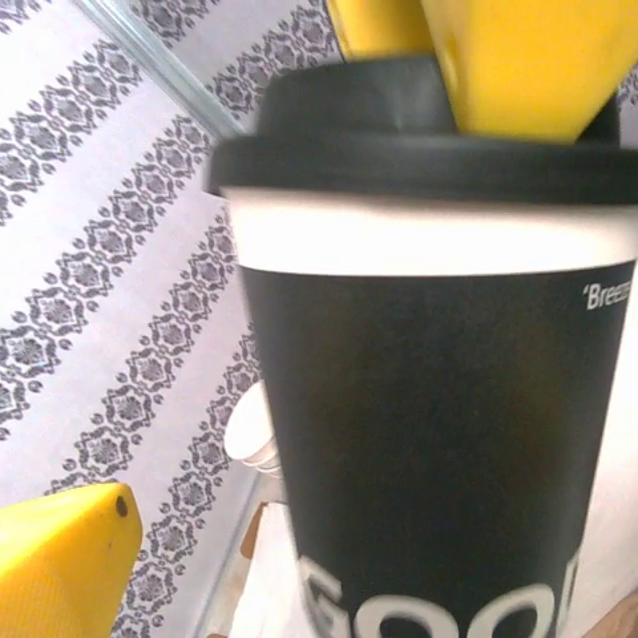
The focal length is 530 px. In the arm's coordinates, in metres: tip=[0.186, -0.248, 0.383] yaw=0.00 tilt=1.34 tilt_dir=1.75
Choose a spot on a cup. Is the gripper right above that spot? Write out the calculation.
Cup: pixel (431, 399)
Spot straight below the gripper: (398, 514)
Gap right in the image ≈ 0.019 m
Gap up in the image ≈ 0.006 m
Image right, in the arm's axes = (cos(yaw), sin(yaw)) = (cos(0.00), sin(0.00)) = (1.000, 0.000)
Image up, in the arm's axes = (-sin(yaw), cos(yaw)) = (0.000, 1.000)
Move = gap right * image right + gap up * image up = 0.019 * (1.000, 0.000) + 0.006 * (0.000, 1.000) = (0.019, 0.006) m
Target = tip + move = (0.186, -0.248) + (0.019, 0.006) = (0.205, -0.242) m
Length of the move = sqrt(0.019^2 + 0.006^2) = 0.01992 m
Lined up (within 0.02 m)? 0.01992 < 0.02, so yes
